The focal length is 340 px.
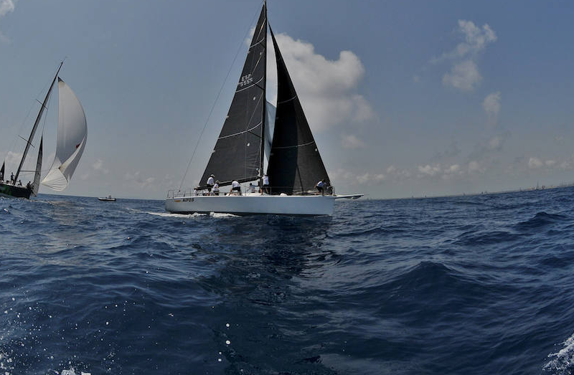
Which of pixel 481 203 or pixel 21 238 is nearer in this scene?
pixel 21 238

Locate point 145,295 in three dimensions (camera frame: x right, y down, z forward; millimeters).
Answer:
(-2709, 2056, 6530)

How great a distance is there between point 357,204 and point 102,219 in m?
49.9

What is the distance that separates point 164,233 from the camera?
1572cm

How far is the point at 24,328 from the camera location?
491 cm

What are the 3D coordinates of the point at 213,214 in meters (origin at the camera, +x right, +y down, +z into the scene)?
(-5.28, 1.96, 24.58)

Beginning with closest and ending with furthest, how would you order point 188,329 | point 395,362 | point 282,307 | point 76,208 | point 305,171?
point 395,362, point 188,329, point 282,307, point 305,171, point 76,208

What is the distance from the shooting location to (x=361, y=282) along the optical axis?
785 centimetres

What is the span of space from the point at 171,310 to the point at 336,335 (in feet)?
9.25

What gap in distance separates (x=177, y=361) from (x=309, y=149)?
2081cm

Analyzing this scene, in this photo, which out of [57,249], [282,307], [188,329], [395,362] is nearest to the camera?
[395,362]

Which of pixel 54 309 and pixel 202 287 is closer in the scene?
pixel 54 309

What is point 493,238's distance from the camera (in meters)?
12.8

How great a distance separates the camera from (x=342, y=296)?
22.8 feet

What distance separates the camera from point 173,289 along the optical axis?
707 centimetres

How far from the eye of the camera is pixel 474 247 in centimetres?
1154

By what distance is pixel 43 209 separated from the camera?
25.0 m

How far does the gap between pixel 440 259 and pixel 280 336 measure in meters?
6.22

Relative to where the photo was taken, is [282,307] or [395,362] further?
[282,307]

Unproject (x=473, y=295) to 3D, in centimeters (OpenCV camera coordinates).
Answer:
(366, 211, 675)

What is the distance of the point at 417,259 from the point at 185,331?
22.4 ft

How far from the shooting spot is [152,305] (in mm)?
6039

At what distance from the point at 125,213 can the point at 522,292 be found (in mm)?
29618
